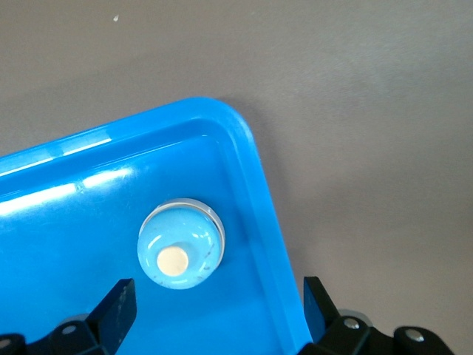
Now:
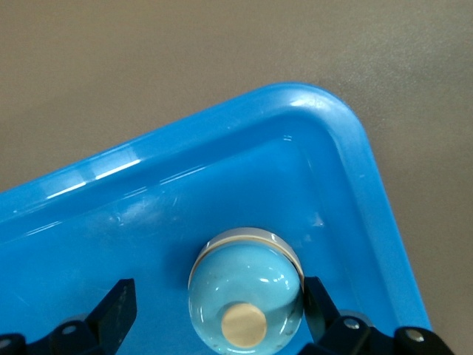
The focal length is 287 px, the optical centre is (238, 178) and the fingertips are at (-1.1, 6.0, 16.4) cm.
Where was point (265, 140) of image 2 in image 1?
[191, 136]
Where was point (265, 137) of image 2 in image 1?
[190, 134]
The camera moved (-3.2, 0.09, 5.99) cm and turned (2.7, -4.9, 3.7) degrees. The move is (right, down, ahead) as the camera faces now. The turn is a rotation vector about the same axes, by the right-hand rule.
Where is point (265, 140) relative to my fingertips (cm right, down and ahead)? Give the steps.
Same point in image 1: (191, 136)
Lens distortion: small
Corrected for the turn = (191, 136) rotated by (-2.7, 4.9, -3.7) degrees = (214, 152)
Disparity in x = 214 - 265 = -51 px
Pixels from centre = 214 - 238 = -24 px
Depth = (focal length * move right - pixels from centre * move ahead) / disparity = (287 * (-3.2) - (-24) * 5.99) / (-51) = (-918.4 - (-143.76)) / (-51) = -774.64 / (-51) = 15.2 cm
Right of the camera = (x - centre x) * depth / focal length = (265 - 238) * 15.2 / 287 = 1.4 cm
Down from the camera = (y - centre y) * depth / focal length = (140 - 178) * 15.2 / 287 = -2.0 cm
Offset = (right, down, depth) - fingertips = (1.4, -2.0, 15.2) - (-1.1, 6.0, 16.4) = (2.5, -8.0, -1.2) cm
Would closing now pinch that exact spot? no
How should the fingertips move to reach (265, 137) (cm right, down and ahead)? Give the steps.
Same point in image 1: (190, 134)
Lens distortion: small
Corrected for the turn = (190, 134) rotated by (-2.7, 4.9, -3.7) degrees = (213, 150)
Disparity in x = 213 - 265 = -52 px
Pixels from centre = 213 - 238 = -25 px
Depth = (focal length * move right - pixels from centre * move ahead) / disparity = (287 * (-3.2) - (-25) * 5.99) / (-52) = (-918.4 - (-149.75)) / (-52) = -768.65 / (-52) = 14.8 cm
Right of the camera = (x - centre x) * depth / focal length = (265 - 238) * 14.8 / 287 = 1.4 cm
Down from the camera = (y - centre y) * depth / focal length = (137 - 178) * 14.8 / 287 = -2.1 cm
Offset = (right, down, depth) - fingertips = (1.4, -2.1, 14.8) - (-1.1, 6.0, 16.4) = (2.5, -8.1, -1.6) cm
Would closing now pinch that exact spot? no
